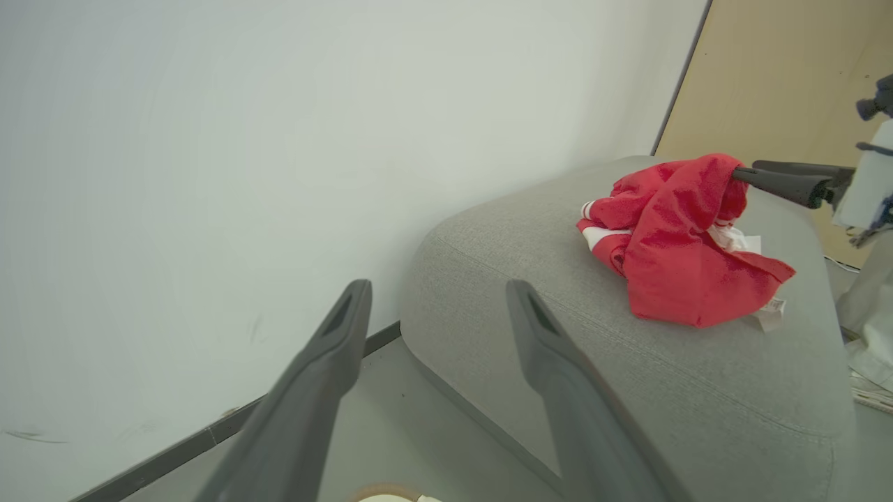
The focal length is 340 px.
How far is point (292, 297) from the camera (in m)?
0.508
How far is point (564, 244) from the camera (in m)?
0.449
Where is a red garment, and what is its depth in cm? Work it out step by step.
Location: (699, 284)
Endpoints: (646, 169), (722, 322)
Span in the image = √((722 - 646)² + (322 - 169)²) = 171 px
True span ≈ 17.3 cm
Distance from the camera = focal length × true span / span in the image = 340 × 17.3 / 171 = 34.4 cm
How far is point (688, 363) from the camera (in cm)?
31.5
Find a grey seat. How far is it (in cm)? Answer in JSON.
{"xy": [733, 391], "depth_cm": 29.3}
